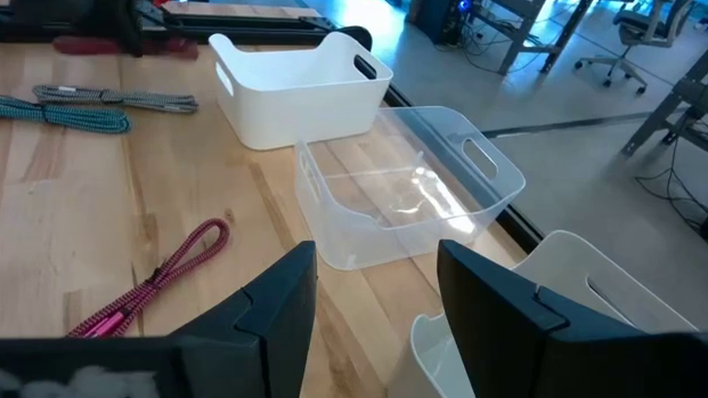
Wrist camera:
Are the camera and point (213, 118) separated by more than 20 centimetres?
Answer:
yes
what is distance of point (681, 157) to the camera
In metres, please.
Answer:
2.571
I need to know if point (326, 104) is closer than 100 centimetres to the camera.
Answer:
yes
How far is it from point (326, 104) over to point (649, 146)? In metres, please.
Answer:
3.063
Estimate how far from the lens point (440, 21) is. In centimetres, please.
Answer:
317.5
